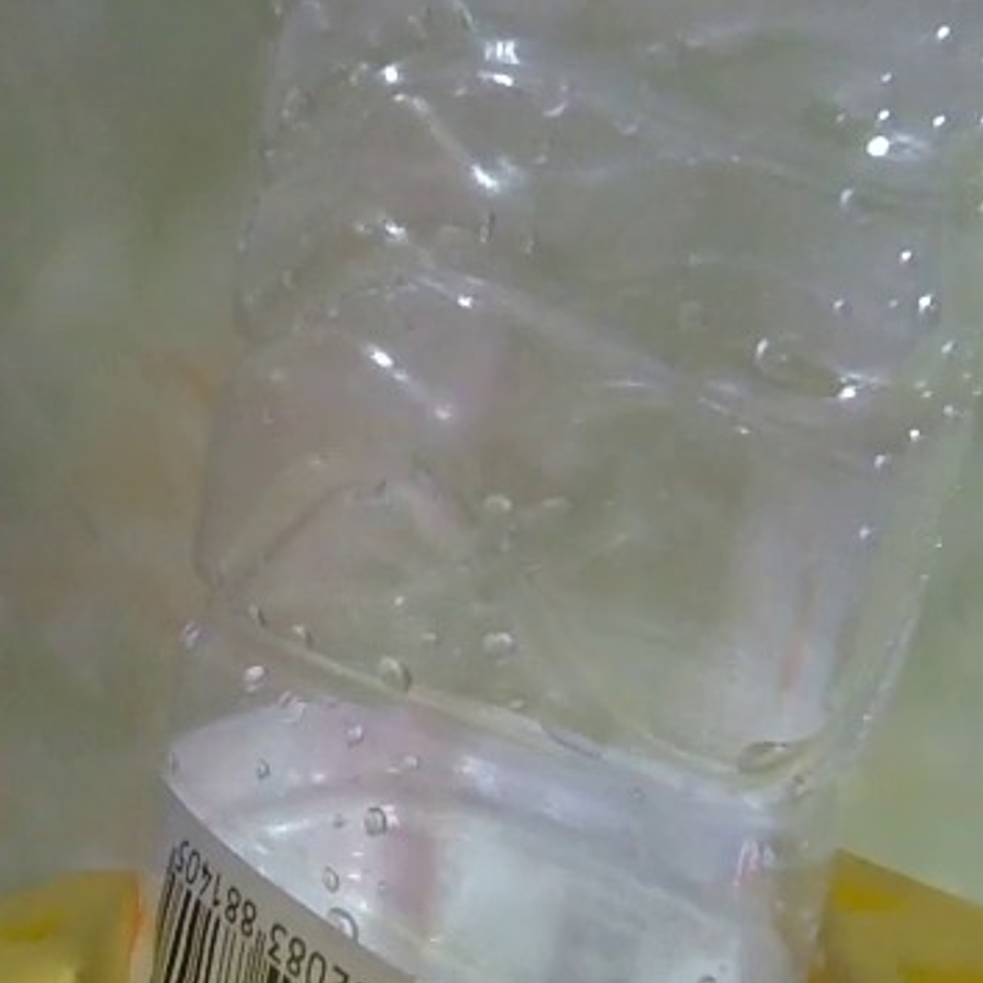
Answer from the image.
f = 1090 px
up/down move to align with the bottle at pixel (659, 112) (tool frame) - up by 5.6 cm
the bottle side-to-side offset from the fingertips - right by 3.4 cm
the bottle forward distance from tips along the tool axis - 9.7 cm
